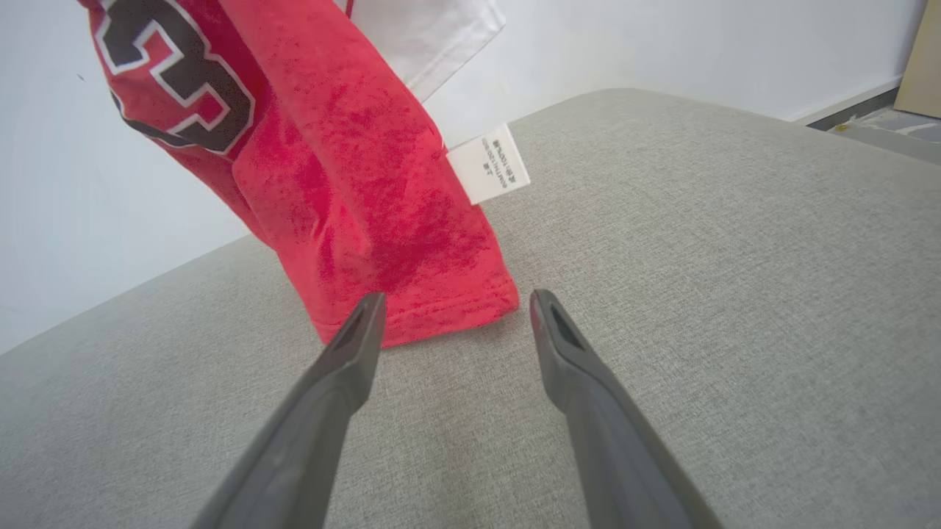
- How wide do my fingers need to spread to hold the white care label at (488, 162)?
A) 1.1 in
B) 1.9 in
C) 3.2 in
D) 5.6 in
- A)
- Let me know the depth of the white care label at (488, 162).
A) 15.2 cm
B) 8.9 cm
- A)
